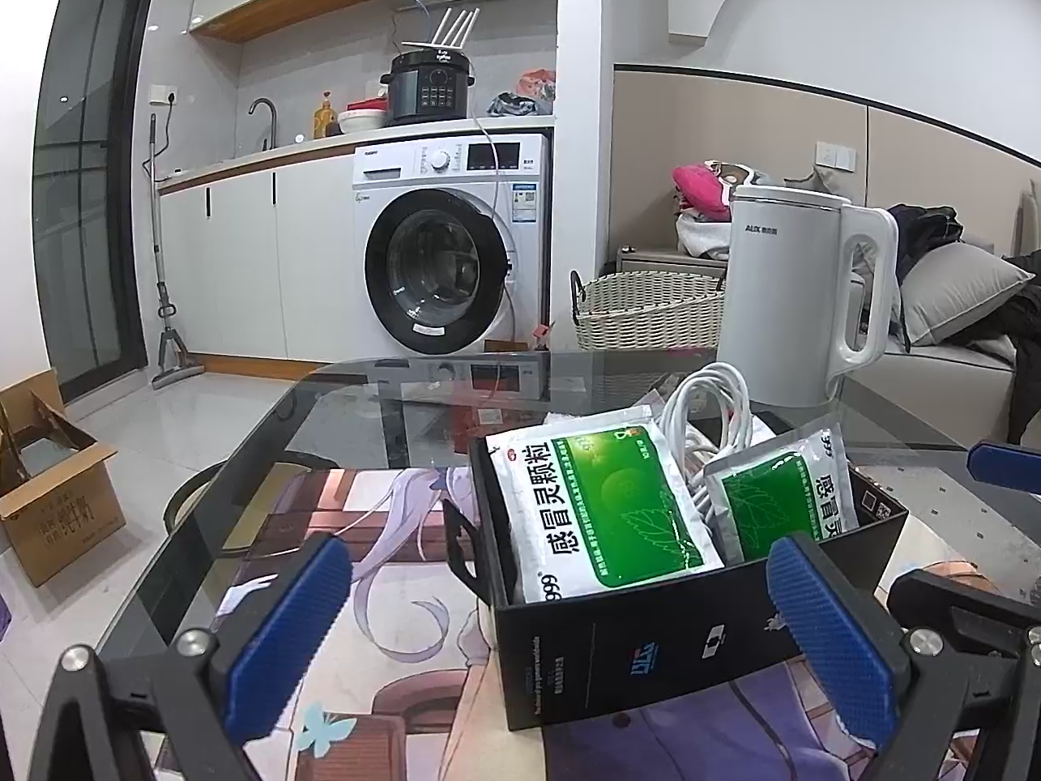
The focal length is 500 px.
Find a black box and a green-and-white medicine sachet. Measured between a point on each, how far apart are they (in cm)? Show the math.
Black box: at (593, 654), depth ≈ 15.2 cm
Green-and-white medicine sachet: at (602, 511), depth ≈ 17.8 cm
Offset across the image ≈ 4.5 cm
Depth offset = 17.8 - 15.2 = 2.6 cm
Straight-line distance = sqrt(offset across the image^2 + depth offset^2) = sqrt(4.5^2 + 2.6^2) = 5.2 cm
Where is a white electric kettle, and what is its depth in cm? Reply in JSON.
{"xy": [791, 237], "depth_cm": 43.4}
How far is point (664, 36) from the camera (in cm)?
156.7
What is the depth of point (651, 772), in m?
0.14
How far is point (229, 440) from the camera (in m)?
1.32
